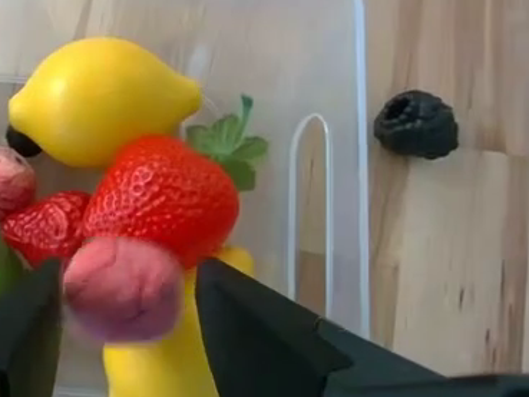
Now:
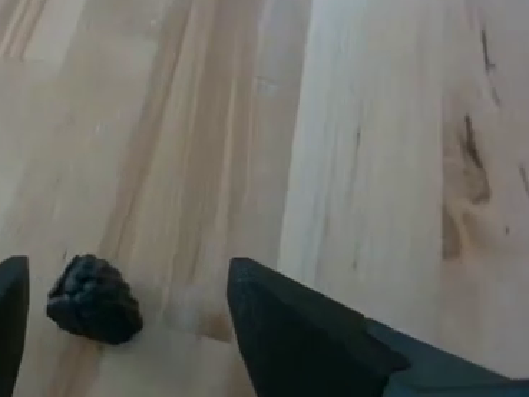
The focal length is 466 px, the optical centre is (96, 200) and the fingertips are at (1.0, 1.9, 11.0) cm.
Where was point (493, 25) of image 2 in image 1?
out of view
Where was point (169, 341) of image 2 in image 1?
[460, 156]
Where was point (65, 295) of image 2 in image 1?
[418, 122]
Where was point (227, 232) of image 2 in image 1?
[496, 69]
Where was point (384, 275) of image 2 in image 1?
out of view
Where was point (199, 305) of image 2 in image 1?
[479, 128]
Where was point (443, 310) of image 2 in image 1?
out of view
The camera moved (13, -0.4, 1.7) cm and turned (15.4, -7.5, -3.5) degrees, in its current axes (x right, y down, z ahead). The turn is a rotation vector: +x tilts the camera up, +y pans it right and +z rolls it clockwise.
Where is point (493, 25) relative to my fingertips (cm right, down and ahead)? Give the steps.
Same point in image 1: out of view, so can't triangulate
Depth ~ 15.1 cm
Right of the camera ~ 13.1 cm
Down from the camera ~ -5.8 cm
From the fingertips = (right, down, depth) - fingertips = (13.1, -5.8, 15.1) - (1.0, 1.9, 11.0) = (12.1, -7.7, 4.1) cm
Is that point where the fingertips would close? no
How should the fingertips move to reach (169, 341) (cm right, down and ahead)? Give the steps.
Same point in image 1: (460, 156)
Lens distortion: small
With the camera's turn undone = (460, 156) rotated by (-15.4, 7.5, 3.5) degrees = (577, 313)
Parallax in x = 577 - 169 = 408 px
Pixels from centre = 577 - 96 = 481 px
Depth = (focal length * move right - pixels from centre * move ahead) / parallax = (466 * 13 - 481 * 1.7) / 408 = (6058 - 817.7) / 408 = 5240.3 / 408 = 12.8 cm
Right of the camera = (x - centre x) * depth / focal length = (169 - 96) * 12.8 / 466 = 2.0 cm
Down from the camera = (y - centre y) * depth / focal length = (341 - 200) * 12.8 / 466 = 3.9 cm
From the fingertips = (right, down, depth) - fingertips = (2.0, 3.9, 12.8) - (1.0, 1.9, 11.0) = (1.0, 2.0, 1.8) cm
Is that point where the fingertips would close? no
